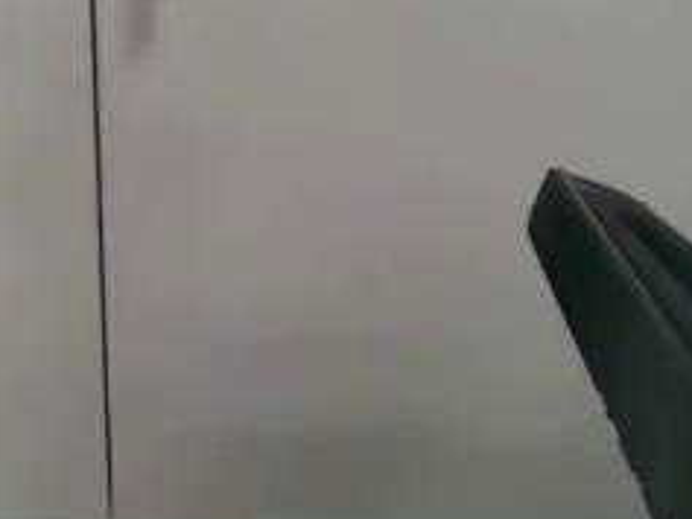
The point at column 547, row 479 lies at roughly 74 centimeters from the camera.
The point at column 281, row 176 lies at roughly 49 centimeters from the camera.
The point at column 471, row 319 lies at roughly 60 centimeters from the camera.
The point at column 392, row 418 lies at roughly 65 centimeters from the camera.
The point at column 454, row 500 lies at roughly 74 centimeters from the camera.
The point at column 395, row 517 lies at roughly 74 centimeters from the camera.
